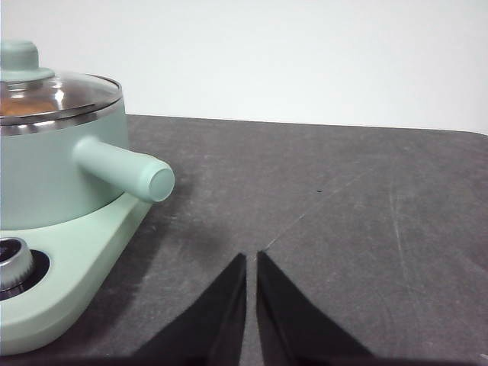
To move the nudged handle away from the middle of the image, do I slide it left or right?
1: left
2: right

1

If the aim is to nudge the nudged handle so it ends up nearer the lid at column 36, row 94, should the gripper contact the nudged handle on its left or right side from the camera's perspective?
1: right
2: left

1

